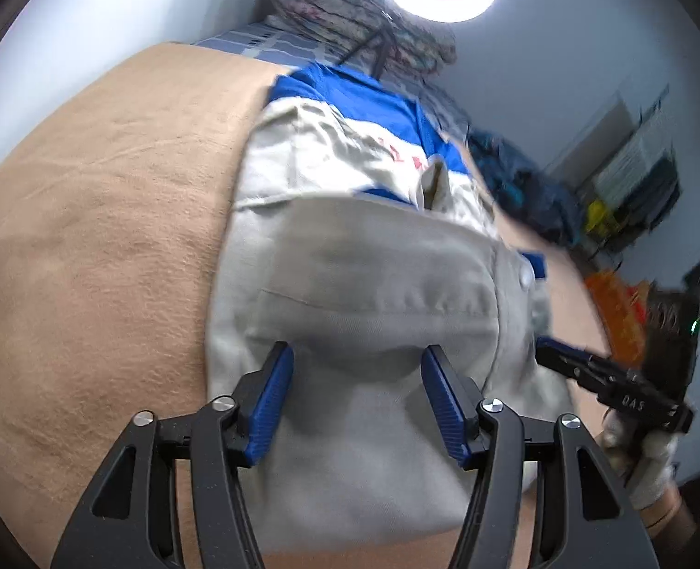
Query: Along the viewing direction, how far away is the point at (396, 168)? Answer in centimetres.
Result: 25.3 centimetres
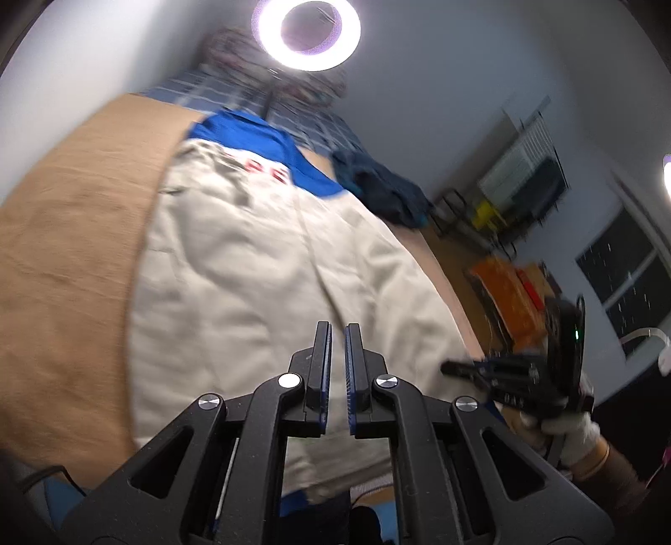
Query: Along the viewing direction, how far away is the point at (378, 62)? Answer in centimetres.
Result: 132.3 centimetres
